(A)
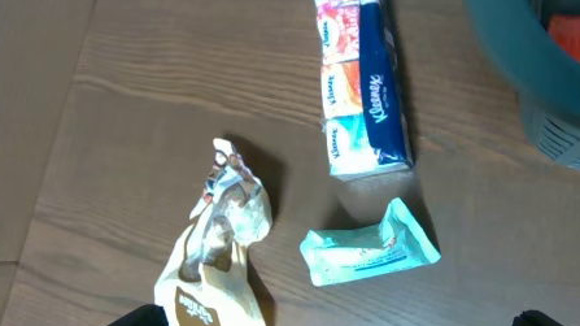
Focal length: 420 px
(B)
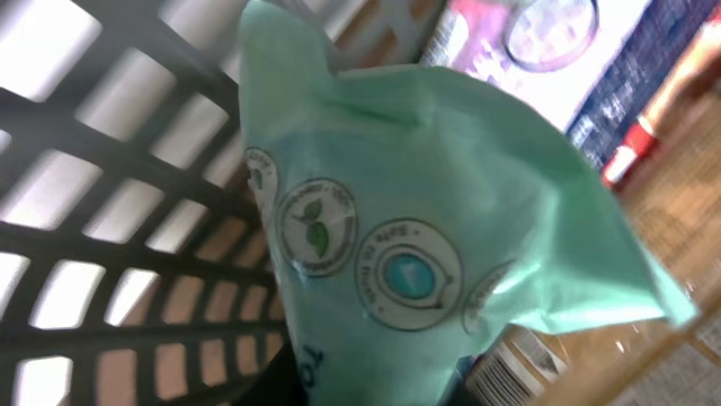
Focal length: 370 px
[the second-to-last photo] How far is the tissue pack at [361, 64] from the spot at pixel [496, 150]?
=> 15.3 cm.
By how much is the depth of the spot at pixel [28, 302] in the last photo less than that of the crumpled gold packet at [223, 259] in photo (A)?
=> 33.7 cm.
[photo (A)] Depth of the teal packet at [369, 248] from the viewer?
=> 36.5 cm.
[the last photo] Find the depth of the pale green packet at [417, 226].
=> 6.6 cm.
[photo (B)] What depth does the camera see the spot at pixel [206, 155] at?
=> 13.5 cm.
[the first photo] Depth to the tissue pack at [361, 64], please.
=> 39.1 cm.
